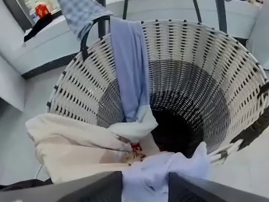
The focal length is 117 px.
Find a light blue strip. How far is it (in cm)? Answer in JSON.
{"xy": [129, 69], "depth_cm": 34.7}
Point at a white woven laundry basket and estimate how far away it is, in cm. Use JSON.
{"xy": [225, 69], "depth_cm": 27.1}
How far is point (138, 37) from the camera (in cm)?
29.4
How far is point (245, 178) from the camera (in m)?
0.419
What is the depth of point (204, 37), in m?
0.288
